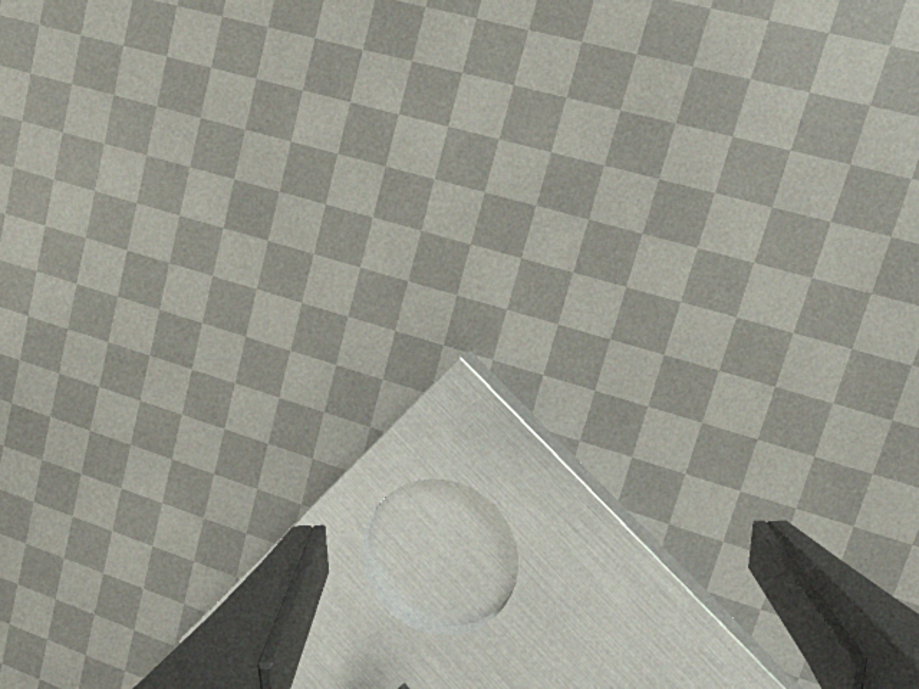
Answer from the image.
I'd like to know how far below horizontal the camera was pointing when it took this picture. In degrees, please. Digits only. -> 77
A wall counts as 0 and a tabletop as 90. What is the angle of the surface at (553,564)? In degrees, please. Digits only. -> 90
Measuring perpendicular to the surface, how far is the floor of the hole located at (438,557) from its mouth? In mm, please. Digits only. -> 6
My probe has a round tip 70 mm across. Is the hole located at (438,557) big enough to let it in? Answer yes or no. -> no
